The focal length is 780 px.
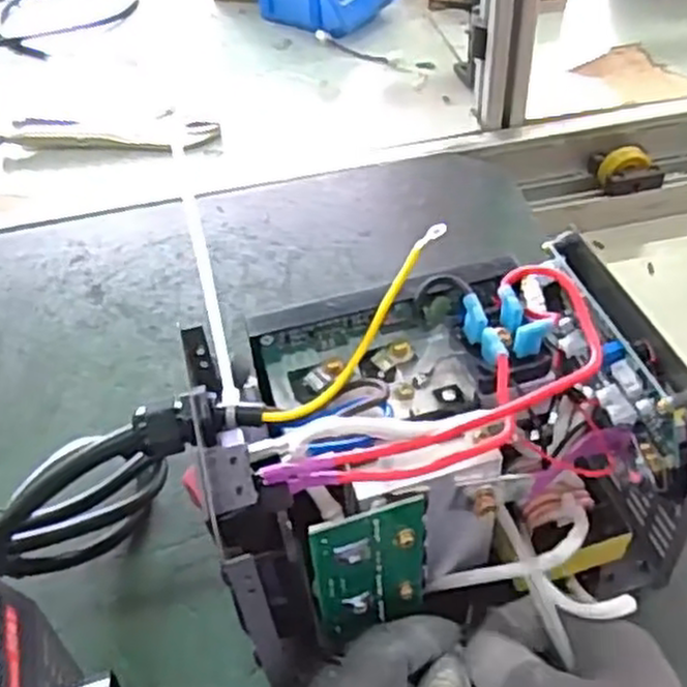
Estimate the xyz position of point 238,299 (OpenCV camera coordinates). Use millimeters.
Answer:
(-79, -33, 588)

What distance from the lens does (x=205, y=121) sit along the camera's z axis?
2.488 feet

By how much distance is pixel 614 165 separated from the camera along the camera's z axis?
72.3 cm

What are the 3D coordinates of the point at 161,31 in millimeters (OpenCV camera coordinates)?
(-211, -363, 891)

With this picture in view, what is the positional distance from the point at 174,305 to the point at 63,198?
8.42 inches

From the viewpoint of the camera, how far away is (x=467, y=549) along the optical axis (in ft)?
1.223

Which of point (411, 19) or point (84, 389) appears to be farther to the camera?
point (411, 19)

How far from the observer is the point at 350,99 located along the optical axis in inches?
31.69

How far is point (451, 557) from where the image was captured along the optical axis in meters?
0.374

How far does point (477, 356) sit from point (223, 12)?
73.3 centimetres

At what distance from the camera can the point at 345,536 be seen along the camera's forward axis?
30.1 centimetres

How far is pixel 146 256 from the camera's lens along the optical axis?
0.623 metres

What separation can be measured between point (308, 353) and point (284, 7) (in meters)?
0.660

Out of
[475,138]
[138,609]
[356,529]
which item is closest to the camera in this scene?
[356,529]

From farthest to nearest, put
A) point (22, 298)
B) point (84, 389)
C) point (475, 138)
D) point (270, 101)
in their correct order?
point (270, 101) > point (475, 138) > point (22, 298) > point (84, 389)

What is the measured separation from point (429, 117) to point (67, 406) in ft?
1.457

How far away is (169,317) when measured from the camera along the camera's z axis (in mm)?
575

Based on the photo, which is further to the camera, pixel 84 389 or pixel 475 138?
pixel 475 138

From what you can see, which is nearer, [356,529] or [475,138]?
[356,529]

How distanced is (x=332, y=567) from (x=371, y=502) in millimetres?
34

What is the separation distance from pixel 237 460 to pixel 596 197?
0.542 meters

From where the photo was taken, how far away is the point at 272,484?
29.0 centimetres

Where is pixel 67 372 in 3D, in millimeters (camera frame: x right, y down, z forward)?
(-193, 20, 546)
